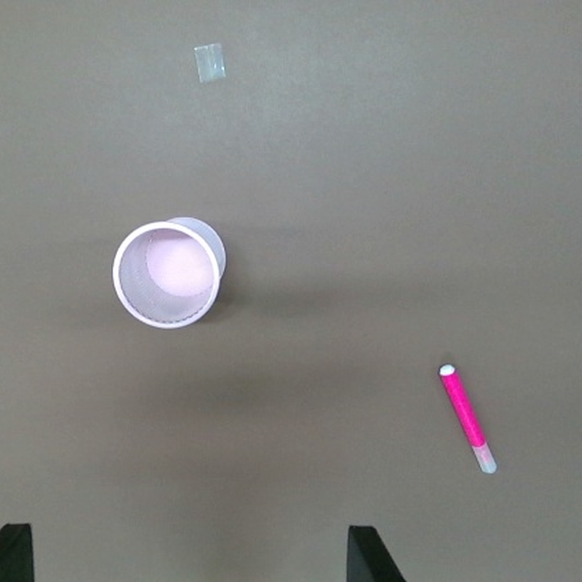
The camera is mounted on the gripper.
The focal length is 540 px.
Lateral offset, tool tip to the pink marker at pixel <449, 374>?
Answer: 9.4 inches to the right
Approach-axis distance from fingertips to the pink marker at pixel <449, 374>, please.
Answer: approximately 14.9 inches
